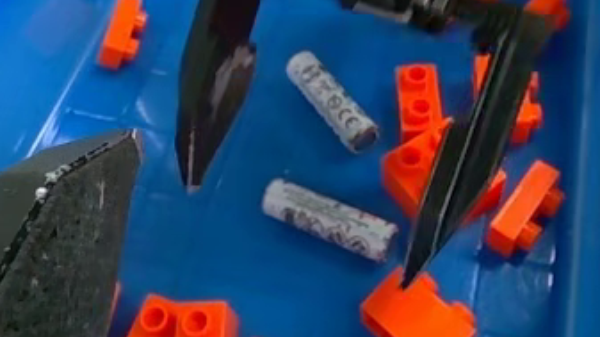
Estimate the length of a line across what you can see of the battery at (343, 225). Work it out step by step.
Real span ≈ 4.7 cm
Opposite edges: (264, 192), (391, 245)
Apparent span = sqrt((391 - 264)^2 + (245 - 192)^2) = 138 px
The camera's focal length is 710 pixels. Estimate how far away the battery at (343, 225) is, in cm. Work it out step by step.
Distance from the camera = focal length * real span / apparent span = 710 * 4.7 / 138 = 24.2 cm
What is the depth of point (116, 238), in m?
0.09
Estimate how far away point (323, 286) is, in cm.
23.3
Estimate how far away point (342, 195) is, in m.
0.25
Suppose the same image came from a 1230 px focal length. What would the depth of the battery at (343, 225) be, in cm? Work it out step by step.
Distance from the camera = focal length * real span / apparent span = 1230 * 4.7 / 138 = 41.9 cm
